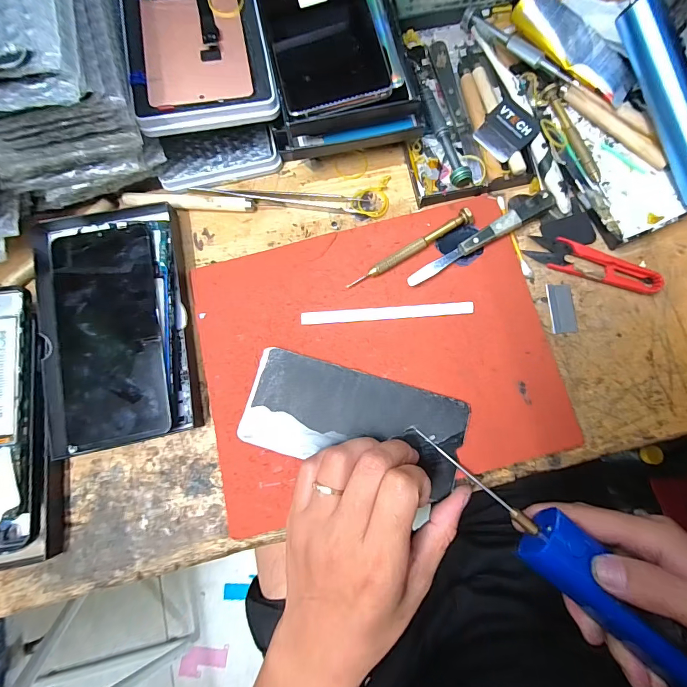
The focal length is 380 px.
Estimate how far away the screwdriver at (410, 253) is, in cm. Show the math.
Opposite edges: (346, 286), (471, 213)
Real size parallel to the image plane ≈ 11.2 cm
Size in the image = √((471 − 346)² + (286 − 213)²) = 145 px
Distance from the camera = focal length × real size ÷ size in the image = 380 × 11.2 ÷ 145 = 29.4 cm
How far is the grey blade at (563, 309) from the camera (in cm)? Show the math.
Opposite edges: (558, 284), (566, 333)
Real size parallel to the image plane ≈ 3.9 cm
Size in the image = √((566 − 558)² + (333 − 284)²) = 50 px
Distance from the camera = focal length × real size ÷ size in the image = 380 × 3.9 ÷ 50 = 29.6 cm
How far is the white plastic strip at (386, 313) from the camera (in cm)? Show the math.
Opposite edges: (300, 319), (474, 307)
Real size parallel to the image plane ≈ 13.3 cm
Size in the image = √((474 − 300)² + (319 − 307)²) = 174 px
Distance from the camera = focal length × real size ÷ size in the image = 380 × 13.3 ÷ 174 = 29.0 cm
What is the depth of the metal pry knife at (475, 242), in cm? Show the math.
Opposite edges: (407, 279), (553, 197)
Real size parallel to the image plane ≈ 13.1 cm
Size in the image = √((553 − 407)² + (279 − 197)²) = 167 px
Distance from the camera = focal length × real size ÷ size in the image = 380 × 13.1 ÷ 167 = 29.8 cm
